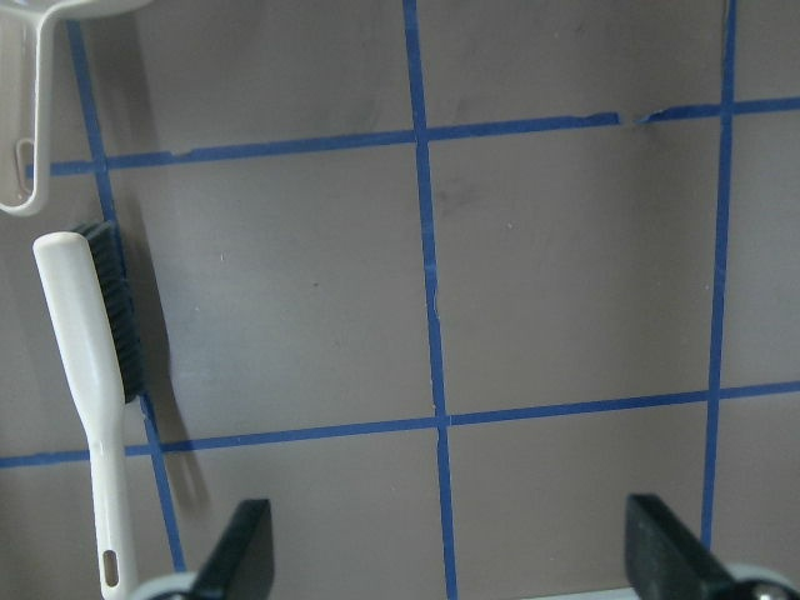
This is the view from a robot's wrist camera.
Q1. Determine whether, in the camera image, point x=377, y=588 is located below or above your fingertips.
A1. below

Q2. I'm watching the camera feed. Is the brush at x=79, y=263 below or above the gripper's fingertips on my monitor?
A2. above

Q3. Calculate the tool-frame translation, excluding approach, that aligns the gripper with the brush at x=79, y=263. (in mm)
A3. 234 to the left and 62 up

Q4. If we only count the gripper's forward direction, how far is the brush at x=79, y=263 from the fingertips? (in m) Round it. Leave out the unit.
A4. 0.24

